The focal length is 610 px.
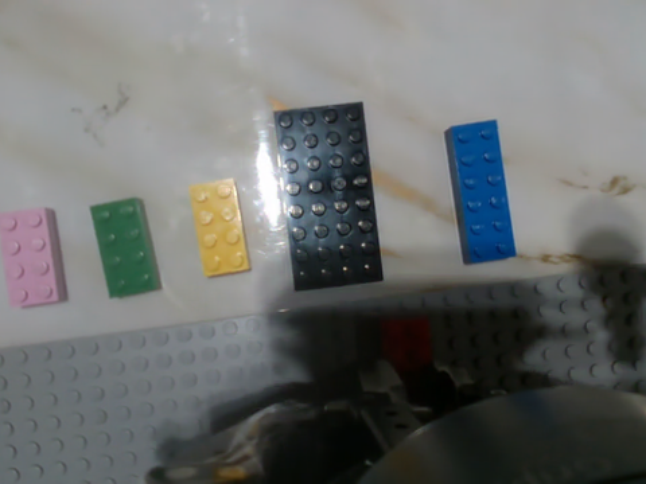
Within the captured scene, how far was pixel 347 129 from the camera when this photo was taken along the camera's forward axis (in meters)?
0.22

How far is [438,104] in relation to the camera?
22.2cm

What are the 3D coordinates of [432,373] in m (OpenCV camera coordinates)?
(0.039, 0.047, 0.218)

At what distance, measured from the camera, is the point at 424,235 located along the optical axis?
0.22 m

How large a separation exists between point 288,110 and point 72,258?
92 millimetres

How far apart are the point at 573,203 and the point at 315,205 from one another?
9.4cm

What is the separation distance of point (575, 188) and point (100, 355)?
7.08 inches

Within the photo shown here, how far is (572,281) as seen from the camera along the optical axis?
224mm

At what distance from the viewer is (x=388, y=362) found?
0.22 metres

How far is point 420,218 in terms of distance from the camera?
0.22 m

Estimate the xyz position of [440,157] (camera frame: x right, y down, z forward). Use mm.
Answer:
(42, -30, 222)

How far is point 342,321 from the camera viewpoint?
21.7 centimetres

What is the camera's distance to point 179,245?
21.4 cm

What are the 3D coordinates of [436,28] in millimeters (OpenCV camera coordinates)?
(41, -77, 222)

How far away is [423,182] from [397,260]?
0.03m

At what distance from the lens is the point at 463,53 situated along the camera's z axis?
223 millimetres

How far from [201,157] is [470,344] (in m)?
0.12

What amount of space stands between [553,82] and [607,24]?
0.03 meters
